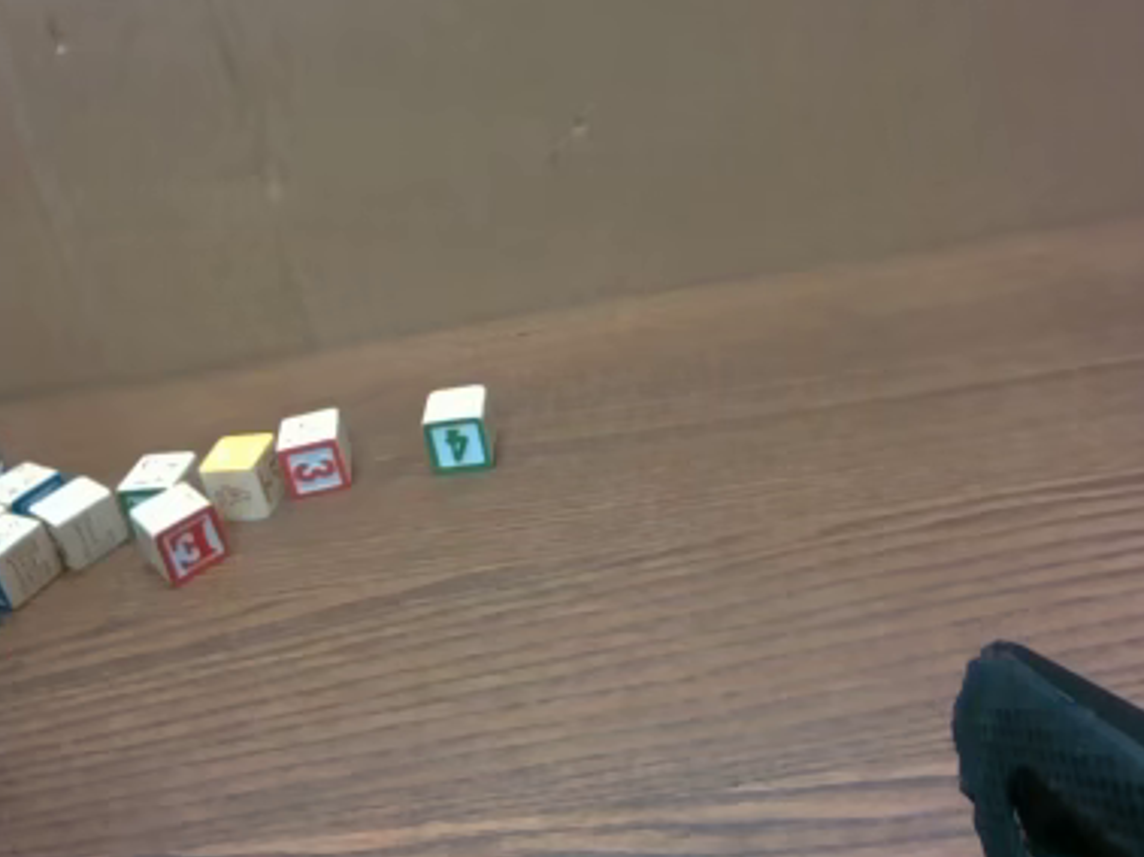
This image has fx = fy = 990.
Could you tell me the width of the red-lettered cube located at (183, 534) (meters)? Tell me briefly.

Maybe 0.035 m.

i need the depth for the red-lettered cube located at (183, 534)
Report lengths in meters. Answer in a sentence.

That's 0.441 m.

